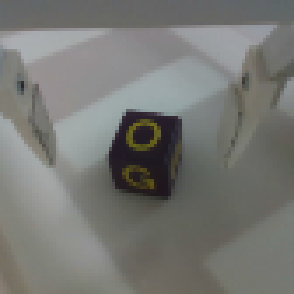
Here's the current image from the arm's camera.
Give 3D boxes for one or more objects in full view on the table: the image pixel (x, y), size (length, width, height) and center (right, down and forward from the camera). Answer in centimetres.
1. dark purple letter cube: [145, 155], [3.8, 3.6, 3.5], [0.1, 0.6, 22.3] cm

